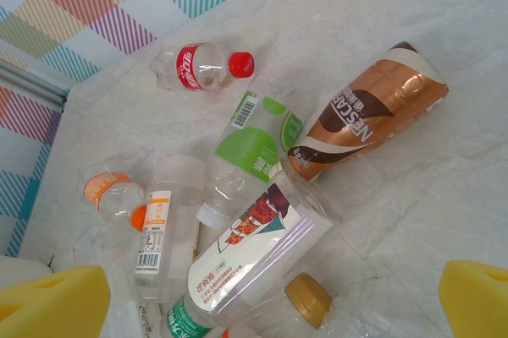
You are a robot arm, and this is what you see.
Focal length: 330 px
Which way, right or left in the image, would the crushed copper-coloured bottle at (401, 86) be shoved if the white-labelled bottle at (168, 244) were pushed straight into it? right
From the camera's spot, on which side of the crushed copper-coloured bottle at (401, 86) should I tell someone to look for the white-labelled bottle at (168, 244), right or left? left
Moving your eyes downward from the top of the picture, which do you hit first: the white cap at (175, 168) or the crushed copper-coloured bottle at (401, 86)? the crushed copper-coloured bottle
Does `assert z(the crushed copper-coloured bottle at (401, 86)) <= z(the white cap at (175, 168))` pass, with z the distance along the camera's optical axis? yes
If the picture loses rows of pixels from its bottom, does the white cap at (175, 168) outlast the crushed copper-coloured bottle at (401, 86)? no
